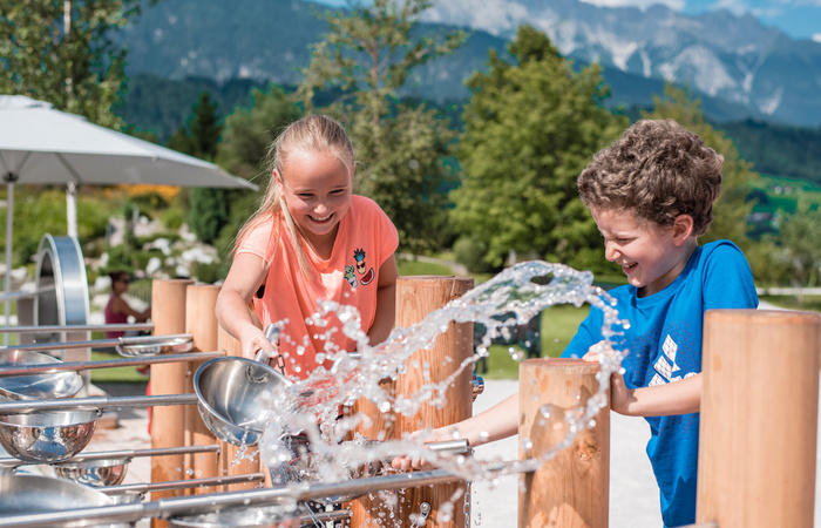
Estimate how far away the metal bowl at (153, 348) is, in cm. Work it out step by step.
Edges: (116, 350), (192, 344)
Physical size ≈ 29.2 cm
Size in the image = √((192 − 116)² + (350 − 344)²) = 76 px
Focal length ≈ 770 px
Depth = focal length × physical size ÷ size in the image = 770 × 29.2 ÷ 76 = 295.8 cm
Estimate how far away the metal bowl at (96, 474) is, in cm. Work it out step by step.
Edges: (55, 473), (127, 470)
Physical size ≈ 28.3 cm
Size in the image = √((127 − 55)² + (473 − 470)²) = 72 px
Depth = focal length × physical size ÷ size in the image = 770 × 28.3 ÷ 72 = 302.7 cm
